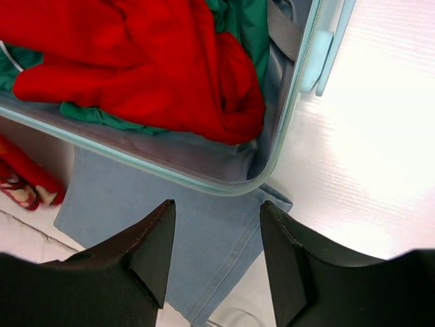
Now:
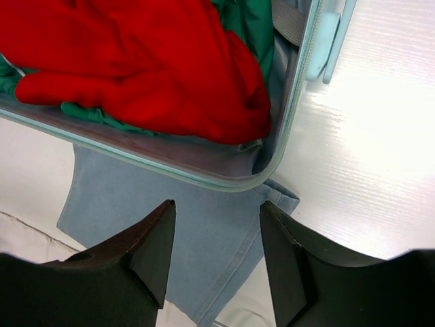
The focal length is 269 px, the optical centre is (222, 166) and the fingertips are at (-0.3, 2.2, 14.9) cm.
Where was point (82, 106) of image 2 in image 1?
[80, 106]
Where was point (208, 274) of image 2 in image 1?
[203, 274]
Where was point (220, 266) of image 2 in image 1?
[215, 266]
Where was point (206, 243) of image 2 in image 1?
[202, 245]
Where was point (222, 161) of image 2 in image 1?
[218, 165]
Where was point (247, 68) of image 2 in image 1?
[241, 69]
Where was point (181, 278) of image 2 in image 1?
[177, 278]
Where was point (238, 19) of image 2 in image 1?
[234, 24]
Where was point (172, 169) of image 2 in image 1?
[170, 173]
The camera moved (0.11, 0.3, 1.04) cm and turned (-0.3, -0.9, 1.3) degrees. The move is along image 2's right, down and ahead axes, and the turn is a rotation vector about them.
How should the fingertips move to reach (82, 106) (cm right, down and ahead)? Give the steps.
In image 1: (80, 106)
Lens distortion: small
With the camera's turn undone = (80, 106) rotated by (0.3, 0.9, -1.3) degrees = (84, 108)
Disparity in x = 84 - 82 = 2 px, too small to triangulate
Depth by eye: about 27.9 cm
Right of the camera: about -14.7 cm
Down from the camera: about -6.3 cm
Offset = (right, down, depth) - fingertips = (-14.7, -6.3, 27.9) - (-0.3, 2.2, 14.9) = (-14.4, -8.5, 13.0) cm
Would the fingertips close on that exact spot? no
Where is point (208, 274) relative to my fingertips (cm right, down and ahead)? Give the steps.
In image 1: (203, 274)
Lens distortion: small
With the camera's turn undone = (203, 274) rotated by (0.3, 0.9, -1.3) degrees = (210, 273)
Disparity in x = 210 - 208 = 2 px, too small to triangulate
Depth by eye: about 32.6 cm
Right of the camera = (x - centre x) * depth / focal length = (208 - 222) * 32.6 / 269 = -1.7 cm
Down from the camera = (y - centre y) * depth / focal length = (274 - 166) * 32.6 / 269 = 13.1 cm
Offset = (right, down, depth) - fingertips = (-1.7, 13.1, 32.6) - (-0.3, 2.2, 14.9) = (-1.4, 10.9, 17.7) cm
Would the fingertips close on that exact spot? no
